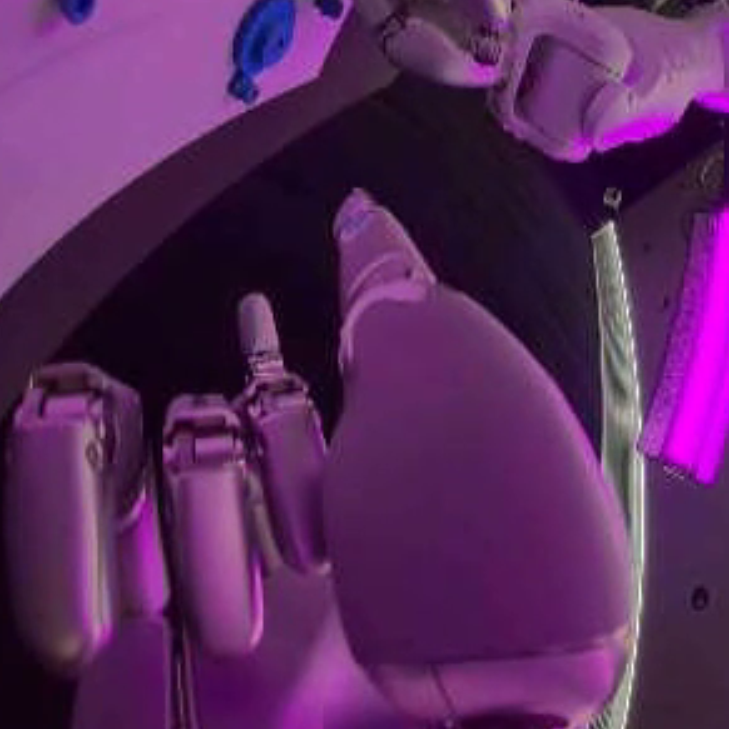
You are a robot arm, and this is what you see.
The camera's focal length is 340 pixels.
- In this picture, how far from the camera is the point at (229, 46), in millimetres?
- 193 millimetres
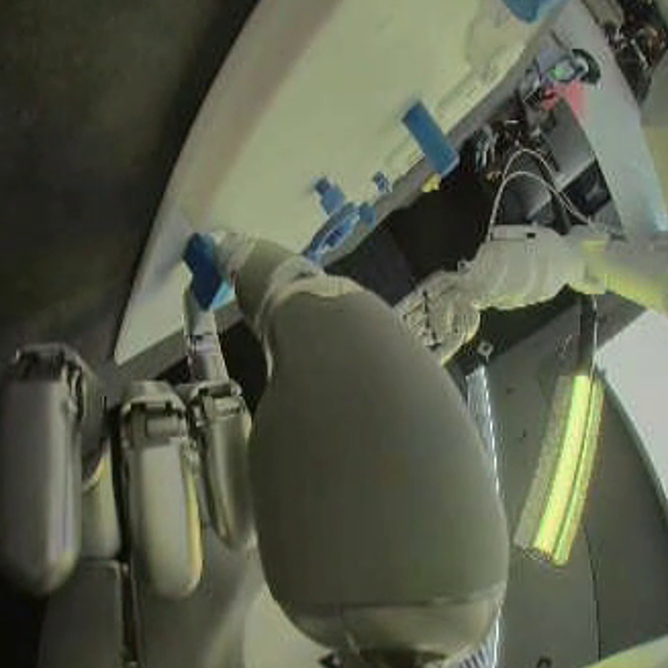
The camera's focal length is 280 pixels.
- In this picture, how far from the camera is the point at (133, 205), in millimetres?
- 78 millimetres
